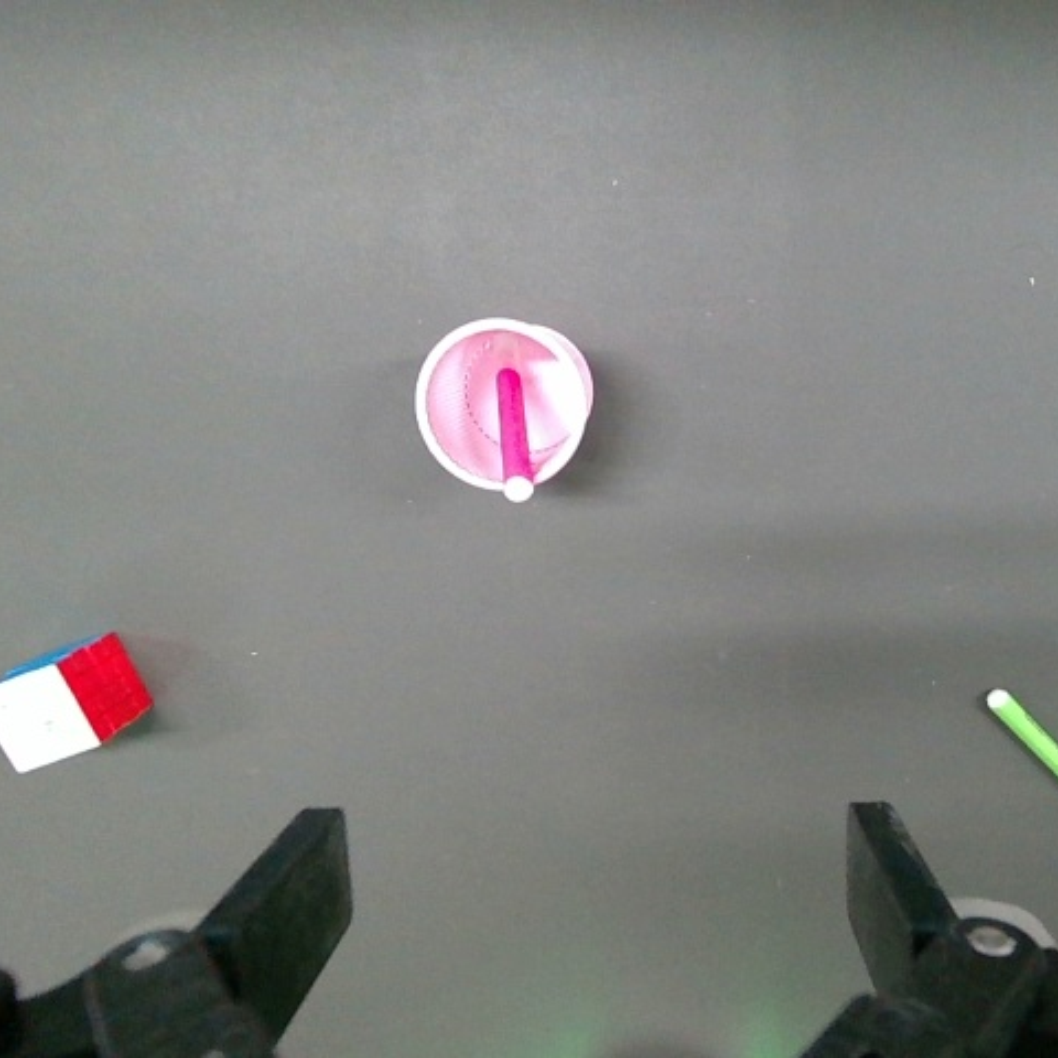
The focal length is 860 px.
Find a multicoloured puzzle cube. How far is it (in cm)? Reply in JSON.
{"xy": [62, 704], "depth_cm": 53.5}
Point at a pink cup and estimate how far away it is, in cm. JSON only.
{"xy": [503, 397], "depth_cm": 48.4}
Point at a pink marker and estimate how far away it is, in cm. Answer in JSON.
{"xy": [519, 472], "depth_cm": 44.4}
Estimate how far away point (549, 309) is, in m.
0.532
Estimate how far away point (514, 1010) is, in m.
0.665
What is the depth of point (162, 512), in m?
0.566
